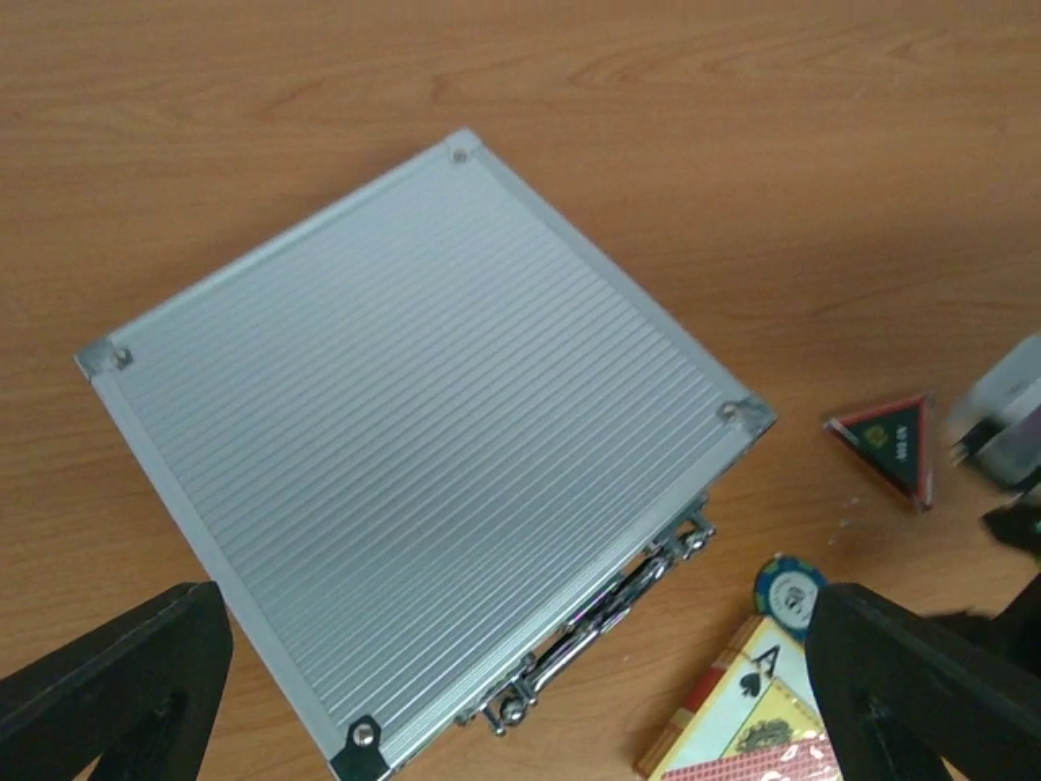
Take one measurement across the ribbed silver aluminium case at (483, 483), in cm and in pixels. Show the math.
Actual size: about 21.8 cm
Edges: (318, 215), (585, 647)
Size in the image = sqrt((585 - 318)^2 + (647 - 215)^2) = 508 px
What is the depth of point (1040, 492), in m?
0.19
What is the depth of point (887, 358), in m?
0.37
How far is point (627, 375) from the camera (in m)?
0.26
